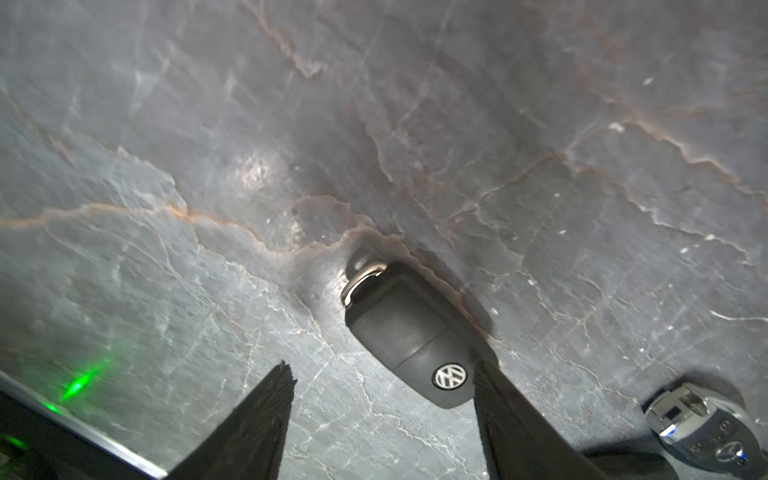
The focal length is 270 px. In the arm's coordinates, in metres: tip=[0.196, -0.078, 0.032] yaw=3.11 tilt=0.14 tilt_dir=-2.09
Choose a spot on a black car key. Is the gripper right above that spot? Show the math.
Black car key: at (409, 333)
Spot straight below the gripper: (381, 363)
Offset right in the picture ≈ 0.011 m
Offset up in the picture ≈ 0.013 m
Picture right, in the arm's axes = (cos(yaw), sin(yaw)) = (cos(3.11), sin(3.11)) = (-1.000, 0.032)
Picture up, in the arm's axes = (-sin(yaw), cos(yaw)) = (-0.032, -1.000)
Move = offset right × picture right + offset up × picture up = 0.011 × (-1.000, 0.032) + 0.013 × (-0.032, -1.000) = (-0.011, -0.013) m
Target = tip + move = (0.196, -0.078) + (-0.011, -0.013) = (0.185, -0.091) m
Length of the move = √((-0.011)² + (-0.013)²) = 0.017 m
Lined up (within 0.02 m)? 0.017 < 0.02, so yes
